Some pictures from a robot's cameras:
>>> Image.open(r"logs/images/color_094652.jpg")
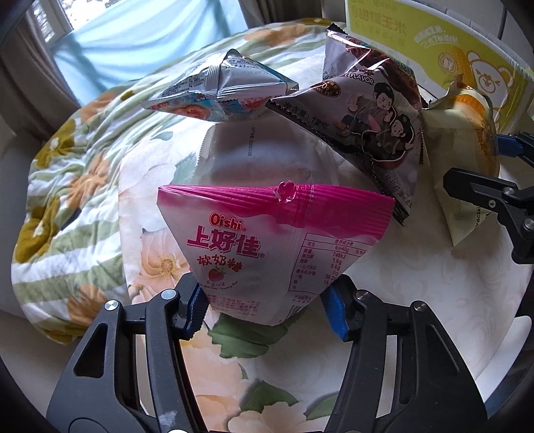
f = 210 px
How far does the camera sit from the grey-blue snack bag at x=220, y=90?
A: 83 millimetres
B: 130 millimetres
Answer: B: 130 millimetres
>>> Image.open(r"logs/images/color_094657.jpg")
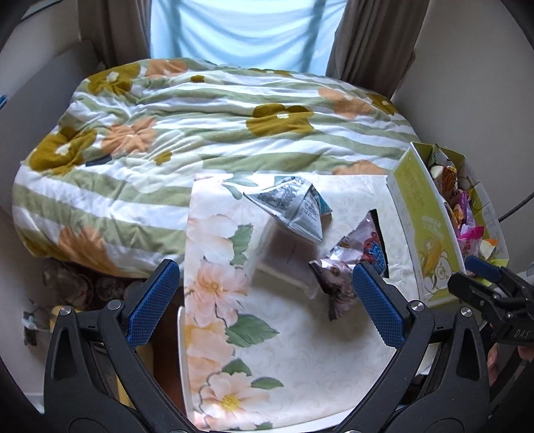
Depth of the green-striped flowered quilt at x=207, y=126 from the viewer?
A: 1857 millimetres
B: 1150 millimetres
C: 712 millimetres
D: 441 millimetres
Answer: C: 712 millimetres
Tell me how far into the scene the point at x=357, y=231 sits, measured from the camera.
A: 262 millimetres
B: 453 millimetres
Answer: A: 262 millimetres
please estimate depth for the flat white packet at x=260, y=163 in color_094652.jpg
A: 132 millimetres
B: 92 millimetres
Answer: A: 132 millimetres
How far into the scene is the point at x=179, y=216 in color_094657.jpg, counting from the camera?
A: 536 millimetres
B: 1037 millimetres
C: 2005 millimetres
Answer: A: 536 millimetres
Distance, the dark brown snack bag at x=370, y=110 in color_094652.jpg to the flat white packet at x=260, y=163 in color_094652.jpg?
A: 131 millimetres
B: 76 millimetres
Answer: B: 76 millimetres
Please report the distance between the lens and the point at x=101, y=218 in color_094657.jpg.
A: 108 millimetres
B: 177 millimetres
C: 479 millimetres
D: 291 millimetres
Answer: C: 479 millimetres
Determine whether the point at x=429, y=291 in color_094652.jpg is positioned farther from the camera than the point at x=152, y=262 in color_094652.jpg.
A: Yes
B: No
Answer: B: No
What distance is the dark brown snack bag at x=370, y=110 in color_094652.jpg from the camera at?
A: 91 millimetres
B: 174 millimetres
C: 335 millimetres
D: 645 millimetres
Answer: A: 91 millimetres
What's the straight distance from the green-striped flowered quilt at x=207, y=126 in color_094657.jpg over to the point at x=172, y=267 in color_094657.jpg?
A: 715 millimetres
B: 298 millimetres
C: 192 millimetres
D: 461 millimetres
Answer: A: 715 millimetres
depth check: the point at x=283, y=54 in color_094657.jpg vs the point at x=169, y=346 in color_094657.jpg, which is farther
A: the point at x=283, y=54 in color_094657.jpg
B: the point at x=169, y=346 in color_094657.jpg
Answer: A: the point at x=283, y=54 in color_094657.jpg
